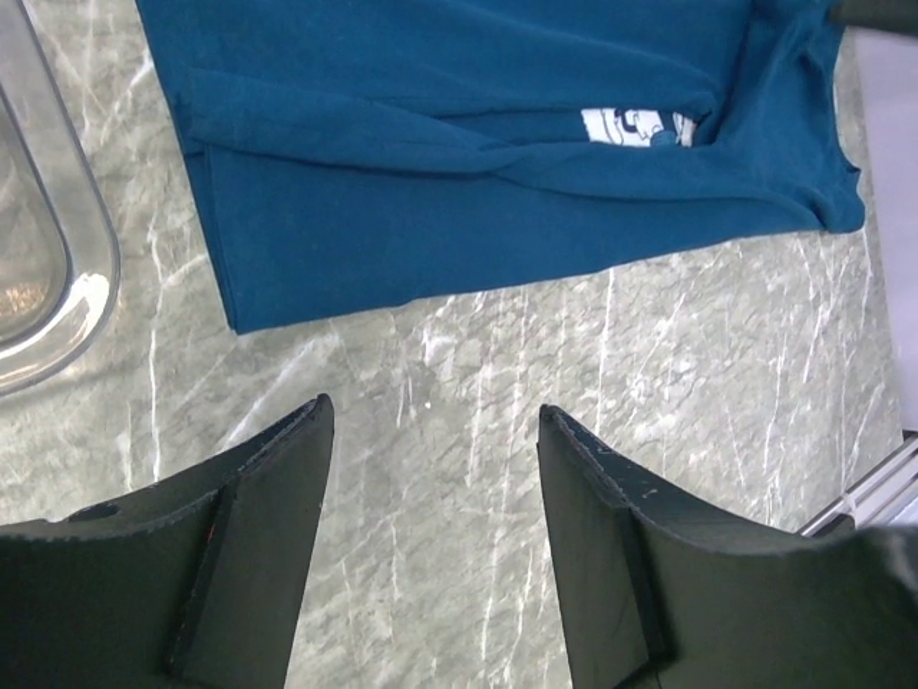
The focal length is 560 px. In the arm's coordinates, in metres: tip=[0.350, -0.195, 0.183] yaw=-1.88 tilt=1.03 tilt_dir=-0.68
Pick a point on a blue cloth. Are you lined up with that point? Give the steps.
Blue cloth: at (387, 151)
Going straight down, the gripper lands at: (282, 391)
Error right in the image ≈ 0.049 m
Error up in the image ≈ 0.132 m
Image right, in the arm's axes = (cos(yaw), sin(yaw)) = (cos(-1.88), sin(-1.88)) = (-0.304, -0.953)
Image up, in the arm's axes = (-sin(yaw), cos(yaw)) = (0.953, -0.304)
Move = error right × image right + error up × image up = 0.049 × (-0.304, -0.953) + 0.132 × (0.953, -0.304) = (0.111, -0.087) m
Goal = tip + move = (0.350, -0.195) + (0.111, -0.087) = (0.461, -0.282) m
Length of the move = √(0.111² + (-0.087)²) = 0.141 m
Lined up (within 0.02 m)? 0.141 ≥ 0.02, so no
